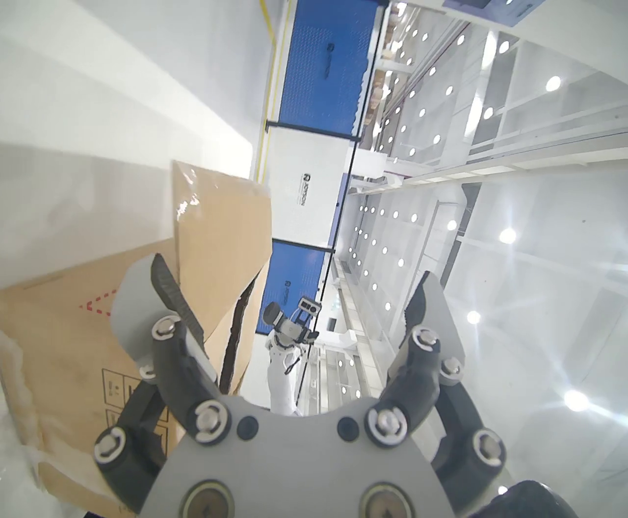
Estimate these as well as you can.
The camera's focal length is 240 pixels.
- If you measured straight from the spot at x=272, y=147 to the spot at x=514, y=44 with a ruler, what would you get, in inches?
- About 186.3 in, straight-line.
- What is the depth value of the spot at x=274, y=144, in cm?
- Roughly 282.9 cm.
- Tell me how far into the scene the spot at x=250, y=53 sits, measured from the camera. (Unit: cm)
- I'd say 194.1 cm.
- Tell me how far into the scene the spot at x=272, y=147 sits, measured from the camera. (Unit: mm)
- That's 2840 mm.
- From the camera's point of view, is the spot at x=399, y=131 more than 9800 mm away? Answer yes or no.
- No
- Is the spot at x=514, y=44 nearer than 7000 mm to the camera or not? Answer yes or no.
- Yes
